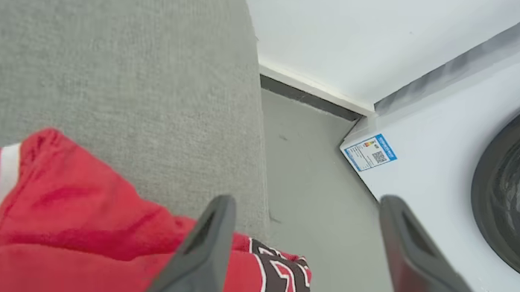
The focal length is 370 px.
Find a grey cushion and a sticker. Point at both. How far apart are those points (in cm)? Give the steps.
Grey cushion: at (16, 27), depth ≈ 17.7 cm
Sticker: at (370, 153), depth ≈ 81.1 cm
Offset across the image ≈ 29.8 cm
Depth offset = 81.1 - 17.7 = 63.4 cm
Distance = √(offset across the image² + depth offset²) = √(29.8² + 63.4²) = 70.1 cm
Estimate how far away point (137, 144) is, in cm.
20.5
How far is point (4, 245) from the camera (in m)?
0.129
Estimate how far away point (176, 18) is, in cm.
25.4
